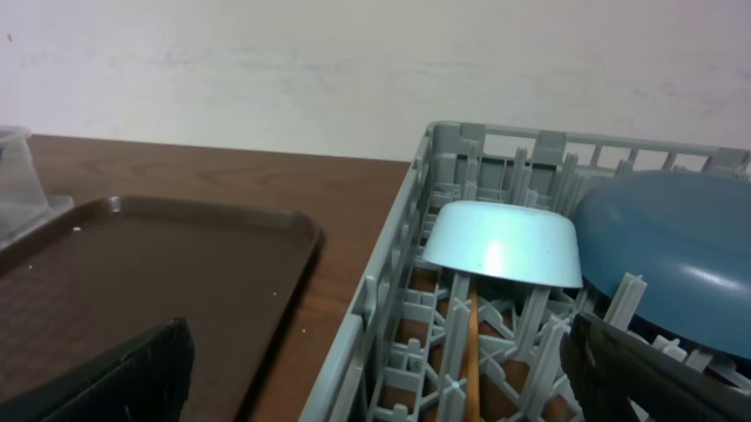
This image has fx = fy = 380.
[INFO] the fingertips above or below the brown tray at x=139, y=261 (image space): below
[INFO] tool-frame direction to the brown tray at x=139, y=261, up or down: down
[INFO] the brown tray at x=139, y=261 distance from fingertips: 368mm
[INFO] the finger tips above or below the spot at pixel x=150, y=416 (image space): above
